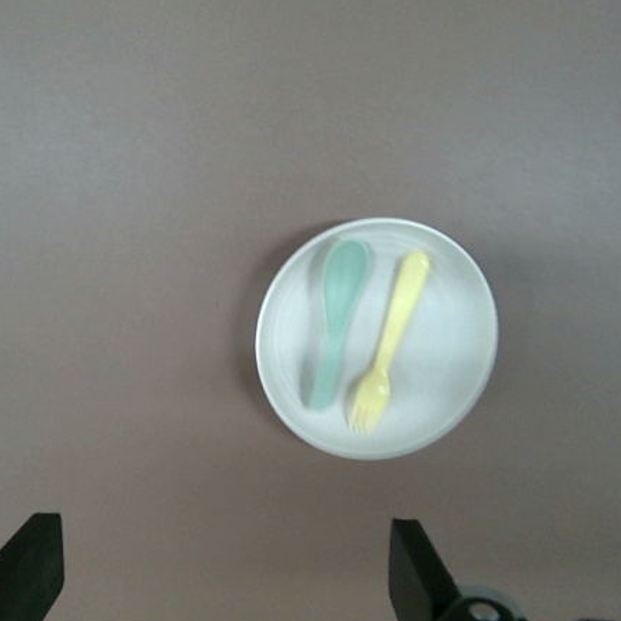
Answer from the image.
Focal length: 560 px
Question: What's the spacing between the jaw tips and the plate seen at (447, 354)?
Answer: about 36.4 centimetres

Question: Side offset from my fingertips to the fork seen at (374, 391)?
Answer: 10.6 centimetres to the right

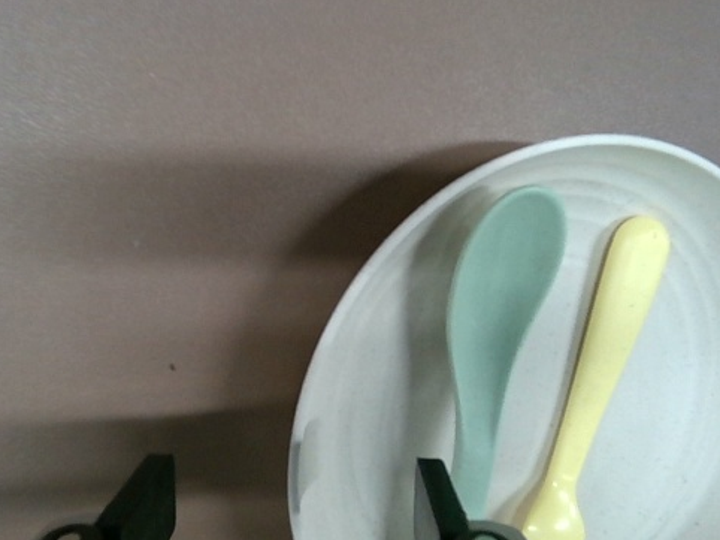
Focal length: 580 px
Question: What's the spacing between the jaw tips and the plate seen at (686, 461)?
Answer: about 17.7 centimetres

